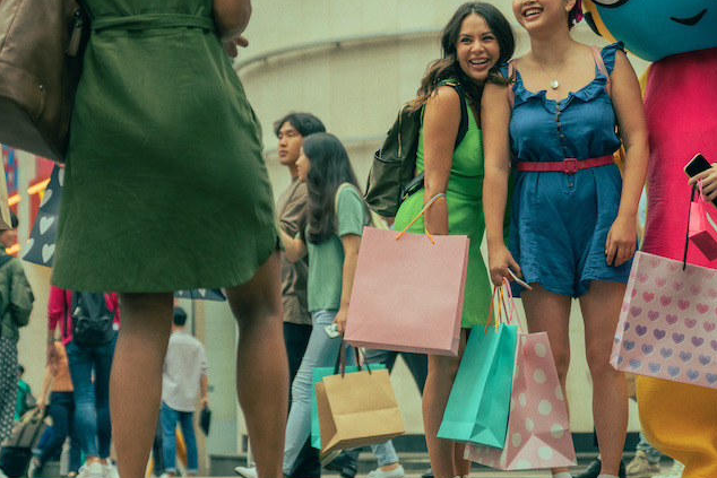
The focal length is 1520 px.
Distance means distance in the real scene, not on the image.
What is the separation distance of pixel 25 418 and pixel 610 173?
893 cm

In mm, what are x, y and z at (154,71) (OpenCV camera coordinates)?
(-464, -380, 3428)

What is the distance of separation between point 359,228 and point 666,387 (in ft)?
9.37

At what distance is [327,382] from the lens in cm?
613

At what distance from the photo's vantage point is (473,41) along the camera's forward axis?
537cm

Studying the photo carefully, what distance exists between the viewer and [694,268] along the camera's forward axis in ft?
15.5

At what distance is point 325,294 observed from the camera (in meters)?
7.99

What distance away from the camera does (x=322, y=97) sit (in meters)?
16.4

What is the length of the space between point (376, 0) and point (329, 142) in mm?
8273

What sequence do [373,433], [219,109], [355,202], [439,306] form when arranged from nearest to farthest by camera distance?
[219,109] → [439,306] → [373,433] → [355,202]

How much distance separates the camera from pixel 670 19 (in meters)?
5.30

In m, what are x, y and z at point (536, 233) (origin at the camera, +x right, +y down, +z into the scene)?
(0.60, -0.02, 5.16)

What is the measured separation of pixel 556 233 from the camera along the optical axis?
5142mm

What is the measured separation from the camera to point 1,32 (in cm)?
339

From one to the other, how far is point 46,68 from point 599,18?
2920 millimetres

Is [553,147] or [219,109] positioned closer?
[219,109]

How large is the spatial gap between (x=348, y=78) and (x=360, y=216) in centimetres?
848

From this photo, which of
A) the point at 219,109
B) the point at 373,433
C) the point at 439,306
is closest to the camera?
the point at 219,109

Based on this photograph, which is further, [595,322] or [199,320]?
[199,320]

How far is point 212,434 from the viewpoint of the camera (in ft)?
61.3

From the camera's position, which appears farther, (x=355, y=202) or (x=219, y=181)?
(x=355, y=202)

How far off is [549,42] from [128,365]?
7.89ft

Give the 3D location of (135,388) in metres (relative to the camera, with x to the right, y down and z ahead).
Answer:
(-0.50, 0.34, 3.44)
